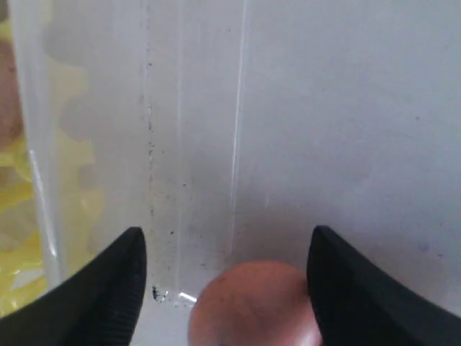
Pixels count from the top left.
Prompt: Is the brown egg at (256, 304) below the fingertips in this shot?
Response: Yes.

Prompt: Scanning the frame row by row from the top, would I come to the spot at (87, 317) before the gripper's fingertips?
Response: No.

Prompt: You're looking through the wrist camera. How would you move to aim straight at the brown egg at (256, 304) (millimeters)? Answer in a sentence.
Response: Move 8 mm right and 8 mm down.

